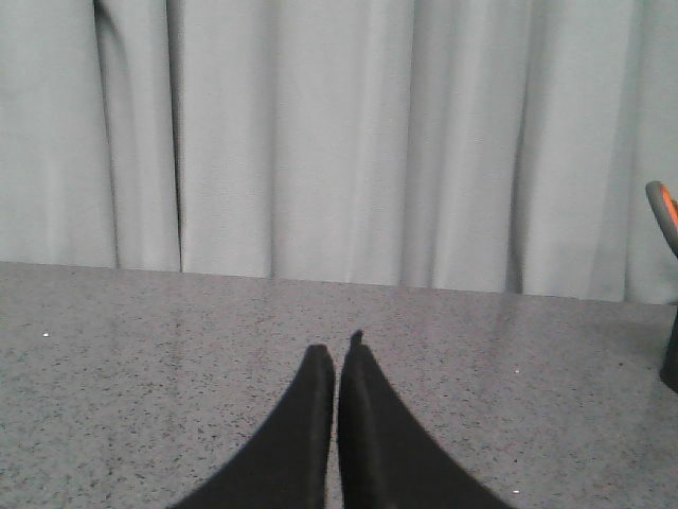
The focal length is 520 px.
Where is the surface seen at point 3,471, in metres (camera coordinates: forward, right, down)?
(0.293, -0.188, 0.133)

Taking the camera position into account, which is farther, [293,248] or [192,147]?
[293,248]

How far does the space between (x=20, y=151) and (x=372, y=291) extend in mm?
428

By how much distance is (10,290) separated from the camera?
21.17 inches

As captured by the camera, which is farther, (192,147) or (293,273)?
(293,273)

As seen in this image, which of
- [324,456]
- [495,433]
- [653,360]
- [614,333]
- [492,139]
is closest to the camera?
[324,456]

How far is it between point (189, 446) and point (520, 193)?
0.481 meters

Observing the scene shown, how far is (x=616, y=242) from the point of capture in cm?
63.8

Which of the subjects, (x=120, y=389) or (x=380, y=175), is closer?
(x=120, y=389)

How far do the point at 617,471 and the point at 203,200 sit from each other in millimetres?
468

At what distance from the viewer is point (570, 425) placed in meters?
0.381

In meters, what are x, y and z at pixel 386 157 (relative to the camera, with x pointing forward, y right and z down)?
(0.585, 0.052, -0.085)

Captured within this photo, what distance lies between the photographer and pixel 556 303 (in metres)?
0.624

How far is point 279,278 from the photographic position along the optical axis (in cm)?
64.8

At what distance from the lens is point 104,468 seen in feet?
0.992

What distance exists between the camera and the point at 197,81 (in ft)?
1.875

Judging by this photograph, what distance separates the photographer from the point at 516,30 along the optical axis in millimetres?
577

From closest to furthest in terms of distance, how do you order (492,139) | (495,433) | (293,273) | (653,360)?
(495,433)
(653,360)
(492,139)
(293,273)

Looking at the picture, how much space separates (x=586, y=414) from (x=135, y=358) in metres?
0.353

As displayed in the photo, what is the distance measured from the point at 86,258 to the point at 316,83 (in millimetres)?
337

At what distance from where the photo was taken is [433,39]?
584 mm

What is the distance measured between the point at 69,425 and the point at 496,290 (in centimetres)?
49.4

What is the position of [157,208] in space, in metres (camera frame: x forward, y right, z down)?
(0.602, -0.210, -0.029)
